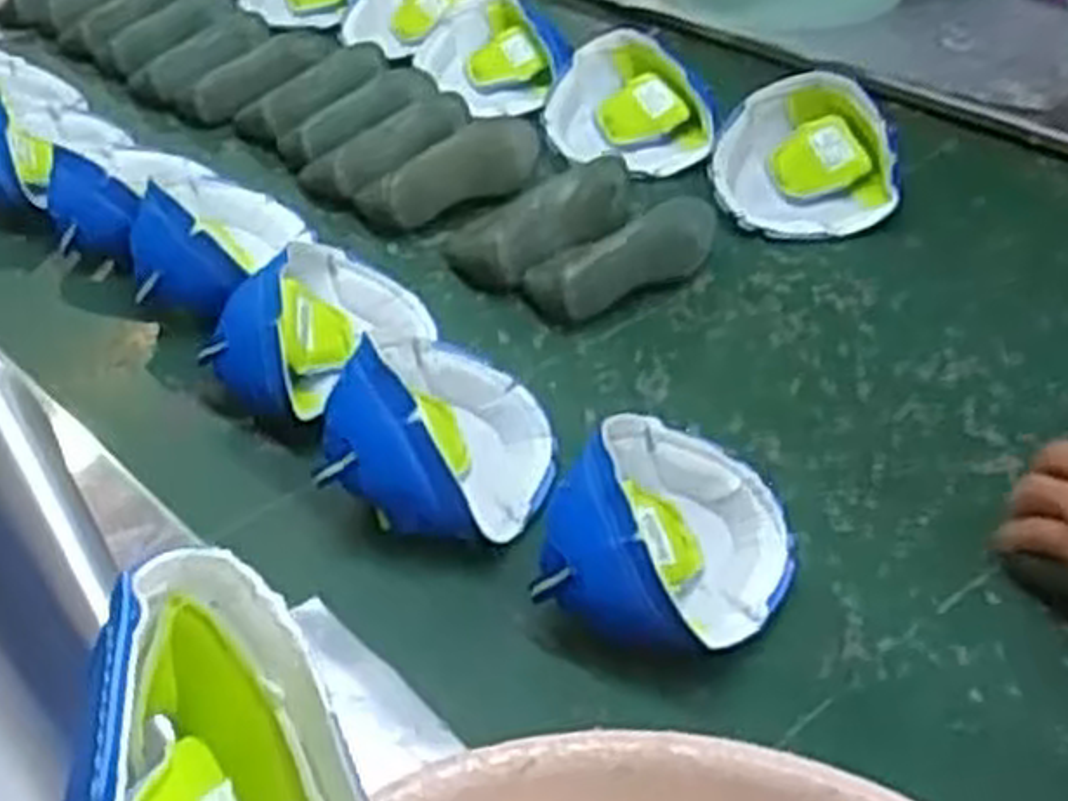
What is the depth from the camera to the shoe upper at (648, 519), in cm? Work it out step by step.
Edges: (539, 549), (795, 549)
True size across the view ≈ 13.8 cm
Size in pixels = 795 - 539 = 256 px
Focal length ≈ 1310 px
Distance from the camera = focal length · true size / size in pixels = 1310 · 13.8 / 256 = 70.6 cm
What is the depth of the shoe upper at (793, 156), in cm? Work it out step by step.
Edges: (710, 156), (896, 156)
True size across the view ≈ 14.5 cm
Size in pixels = 896 - 710 = 186 px
Distance from the camera = focal length · true size / size in pixels = 1310 · 14.5 / 186 = 102.1 cm
